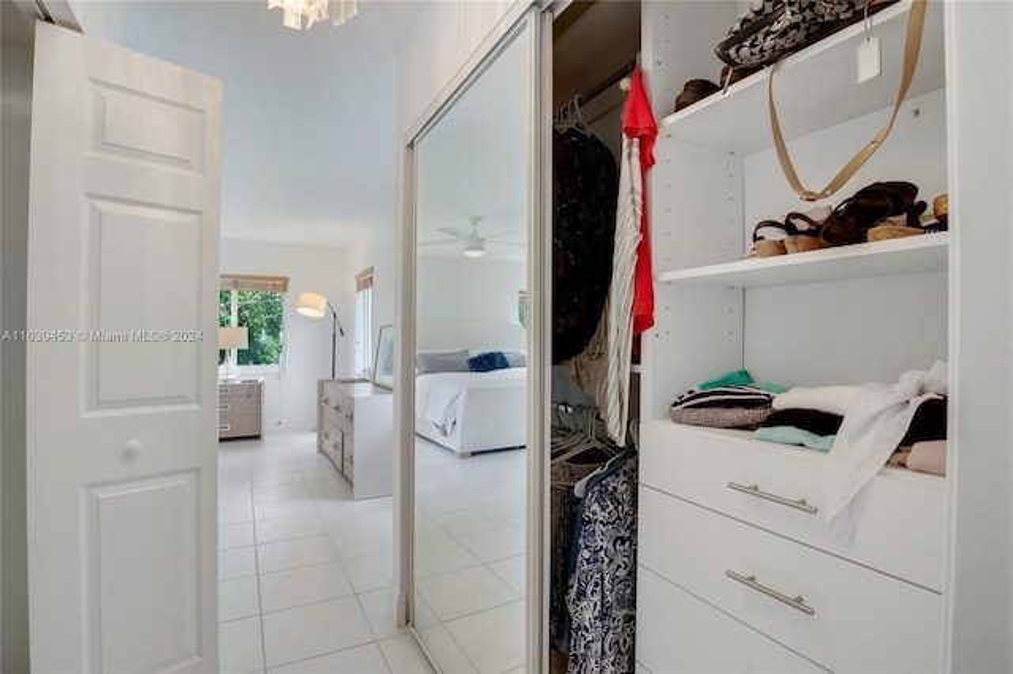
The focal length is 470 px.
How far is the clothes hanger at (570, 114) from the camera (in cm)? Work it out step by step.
Opposite edges: (579, 95), (579, 131)
Actual size ≈ 11.7 cm
Size in the image = 131 - 95 = 36 px
Depth = focal length × actual size / size in the image = 470 × 11.7 / 36 = 152.8 cm
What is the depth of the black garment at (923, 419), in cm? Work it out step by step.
Opposite edges: (946, 397), (899, 446)
Actual size ≈ 9.9 cm
Size in the image = √((946 - 899)² + (446 - 397)²) = 68 px
Depth = focal length × actual size / size in the image = 470 × 9.9 / 68 = 68.4 cm
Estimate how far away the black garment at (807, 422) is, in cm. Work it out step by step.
Opposite edges: (767, 415), (839, 427)
Actual size ≈ 13.3 cm
Size in the image = √((839 - 767)² + (427 - 415)²) = 73 px
Depth = focal length × actual size / size in the image = 470 × 13.3 / 73 = 85.6 cm
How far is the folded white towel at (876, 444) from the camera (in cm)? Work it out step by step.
Opposite edges: (941, 360), (825, 519)
Actual size ≈ 29.6 cm
Size in the image = √((941 - 825)² + (519 - 360)²) = 197 px
Depth = focal length × actual size / size in the image = 470 × 29.6 / 197 = 70.6 cm
